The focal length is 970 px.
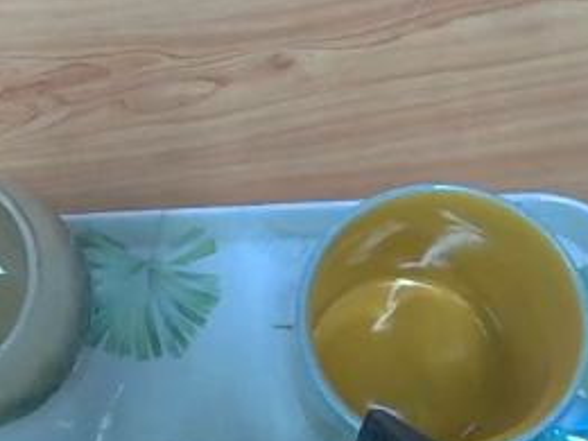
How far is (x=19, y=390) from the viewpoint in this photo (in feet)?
1.107

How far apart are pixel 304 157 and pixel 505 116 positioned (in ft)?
0.285

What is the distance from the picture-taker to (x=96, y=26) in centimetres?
46.3

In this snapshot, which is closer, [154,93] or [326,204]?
[326,204]

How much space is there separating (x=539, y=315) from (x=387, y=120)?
0.452 feet

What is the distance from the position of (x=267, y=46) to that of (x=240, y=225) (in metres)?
0.089

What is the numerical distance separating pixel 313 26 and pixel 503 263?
168mm

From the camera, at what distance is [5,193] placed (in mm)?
344

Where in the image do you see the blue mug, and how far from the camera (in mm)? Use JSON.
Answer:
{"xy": [444, 320], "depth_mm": 408}

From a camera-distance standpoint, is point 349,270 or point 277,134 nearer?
point 349,270

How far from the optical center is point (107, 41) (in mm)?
460

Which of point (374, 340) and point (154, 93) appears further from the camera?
point (154, 93)

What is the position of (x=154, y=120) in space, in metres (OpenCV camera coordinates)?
(-0.065, -0.046, 0.449)

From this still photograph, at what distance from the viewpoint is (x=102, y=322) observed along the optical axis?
1.373 feet

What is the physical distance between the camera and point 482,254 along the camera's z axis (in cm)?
35.1

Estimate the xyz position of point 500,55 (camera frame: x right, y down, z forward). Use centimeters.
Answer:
(8.7, -7.1, 45.5)

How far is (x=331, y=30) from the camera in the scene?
46.0 centimetres

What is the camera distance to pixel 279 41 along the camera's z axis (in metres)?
0.459
